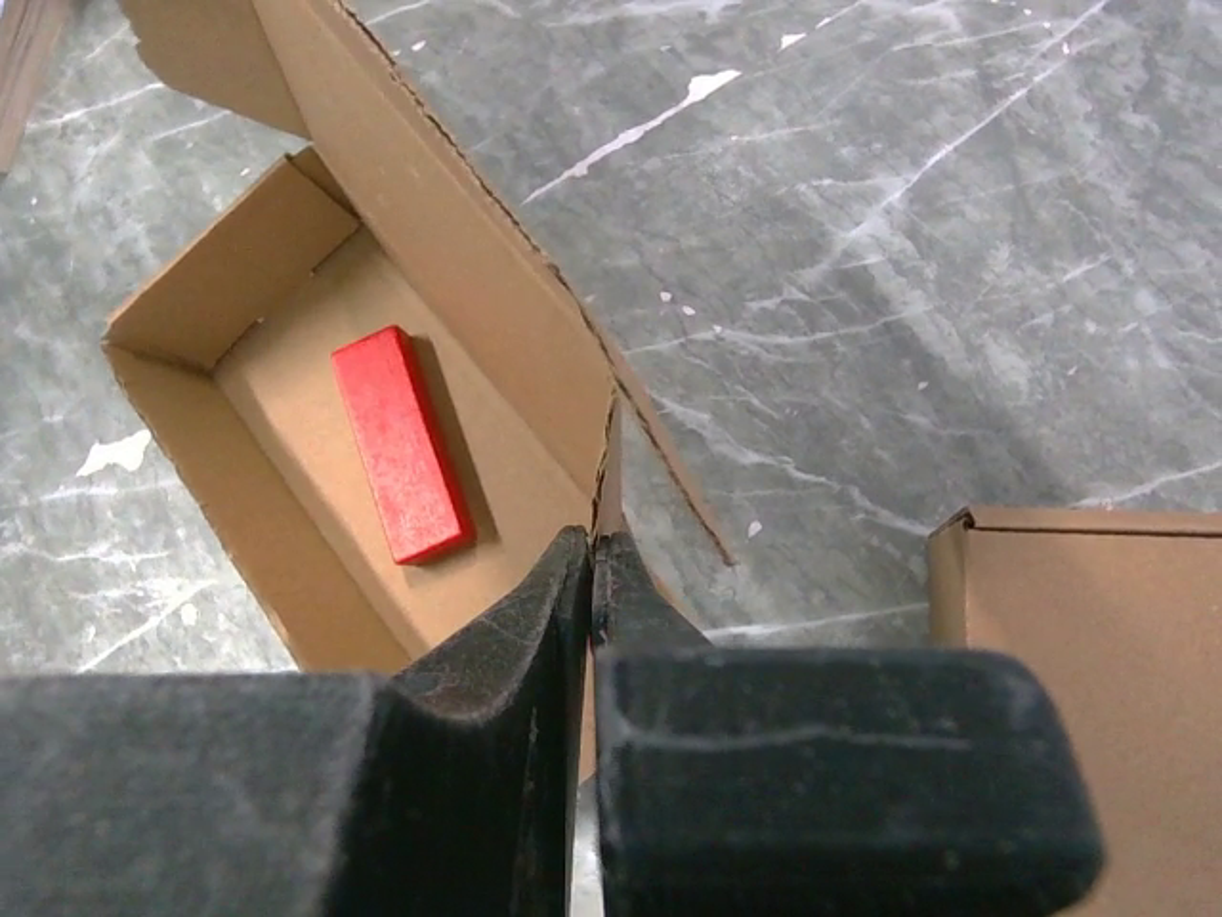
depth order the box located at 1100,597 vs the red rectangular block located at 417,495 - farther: the red rectangular block
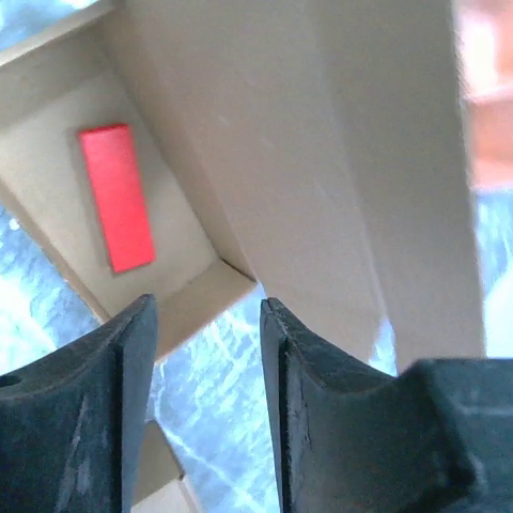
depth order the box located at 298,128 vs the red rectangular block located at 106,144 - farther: the red rectangular block
